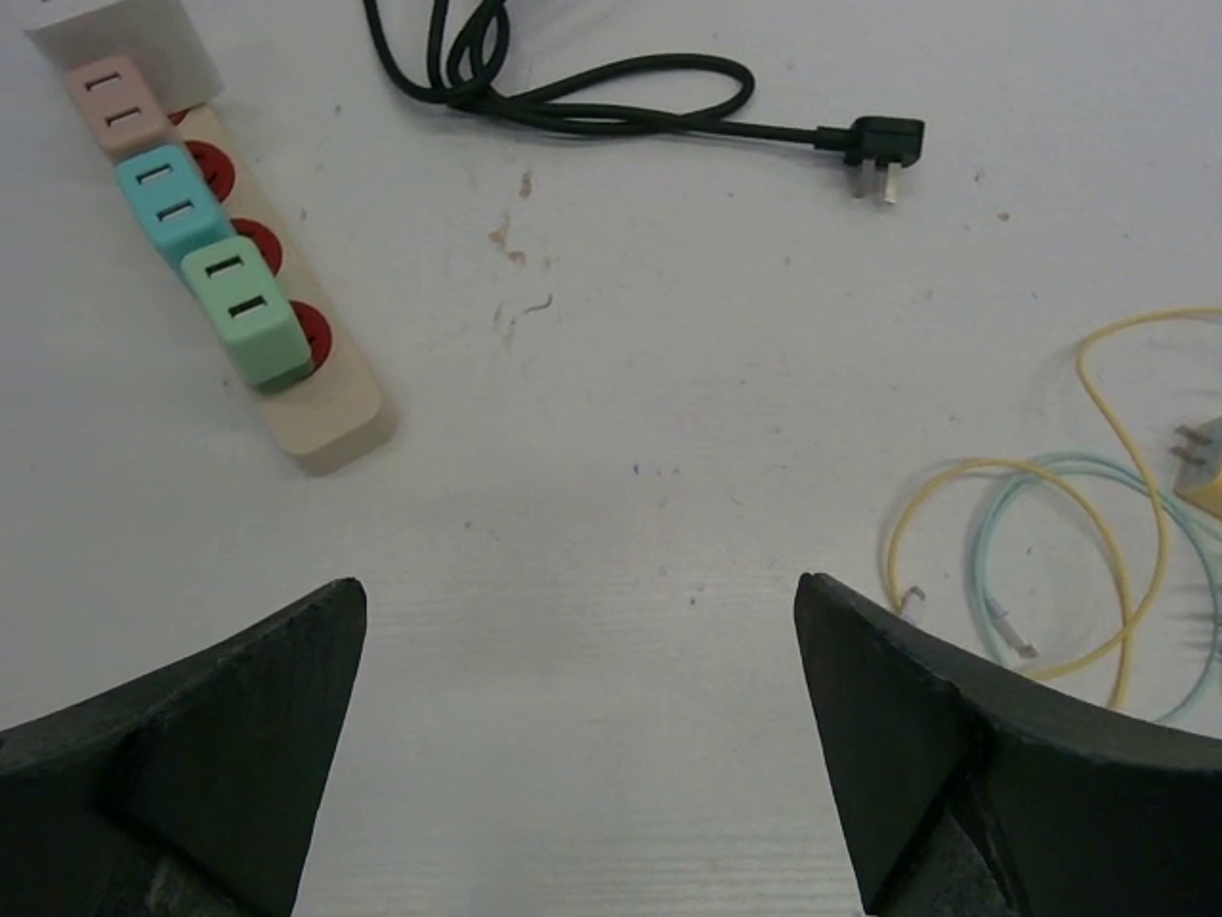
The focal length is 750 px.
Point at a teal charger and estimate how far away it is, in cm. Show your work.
Position in the image: (176, 209)
Endpoints: (143, 154), (200, 247)
Span in pixels = √((200 − 143)² + (247 − 154)²) = 109 px
Physical span ≈ 4.0 cm
Depth = focal length × physical span / span in pixels = 750 × 4.0 / 109 = 27.5 cm
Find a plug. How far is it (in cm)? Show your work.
Position in the image: (881, 144)
Endpoints: (862, 196), (871, 116)
Span in pixels = √((871 − 862)² + (196 − 116)²) = 81 px
Physical span ≈ 3.9 cm
Depth = focal length × physical span / span in pixels = 750 × 3.9 / 81 = 36.1 cm
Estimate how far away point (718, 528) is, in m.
0.33
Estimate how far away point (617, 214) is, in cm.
36.9
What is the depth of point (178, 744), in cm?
8.3
